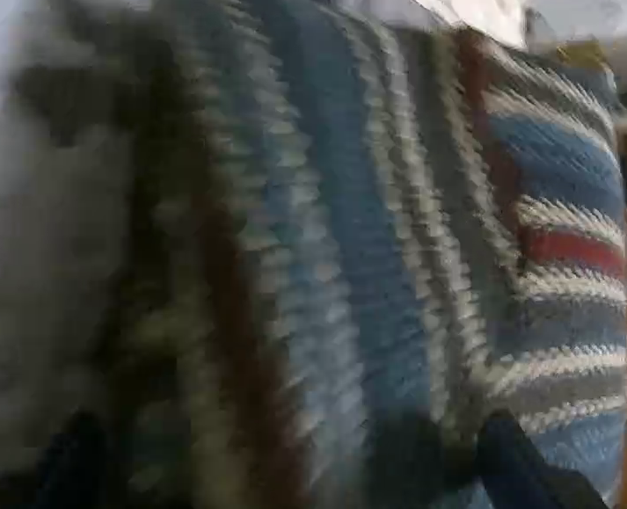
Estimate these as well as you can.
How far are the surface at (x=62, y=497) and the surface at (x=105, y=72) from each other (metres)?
About 0.089 m

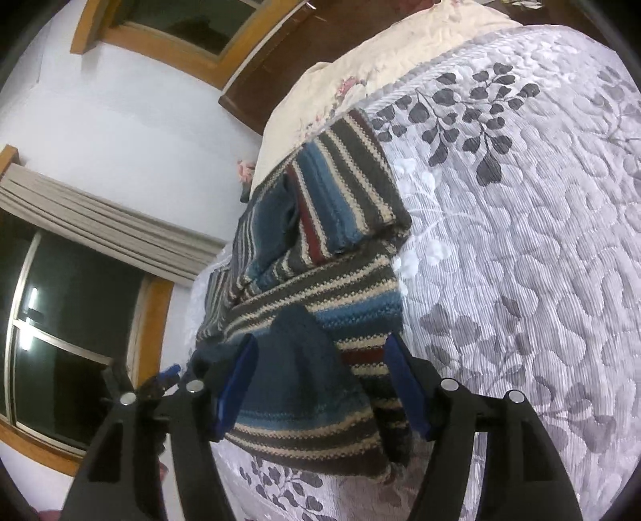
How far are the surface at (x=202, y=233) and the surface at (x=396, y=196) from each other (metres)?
About 1.571 m

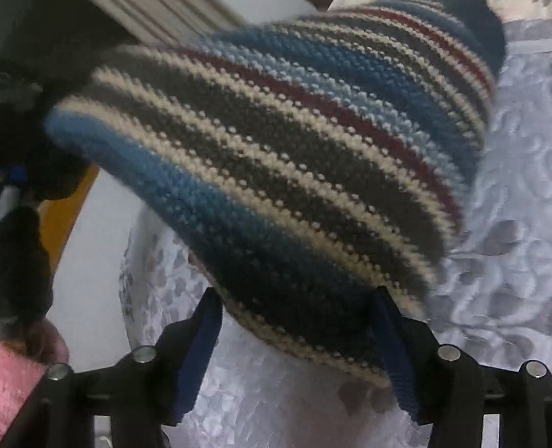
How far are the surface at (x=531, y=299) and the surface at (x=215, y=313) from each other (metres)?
About 0.155 m

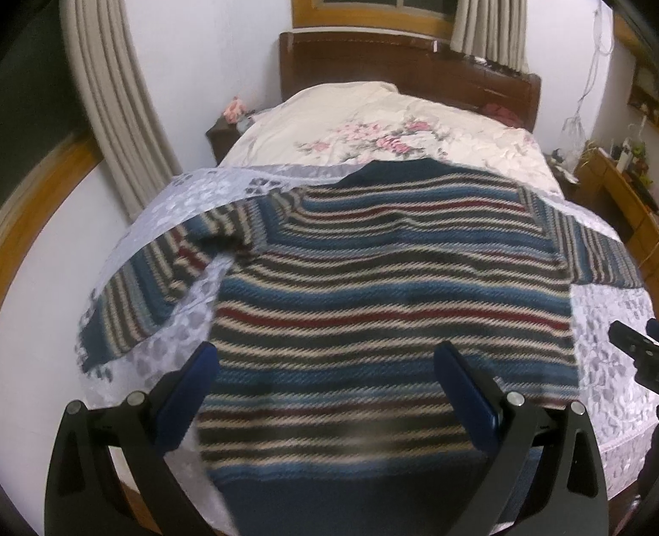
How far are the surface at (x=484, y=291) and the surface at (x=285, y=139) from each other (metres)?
About 0.982 m

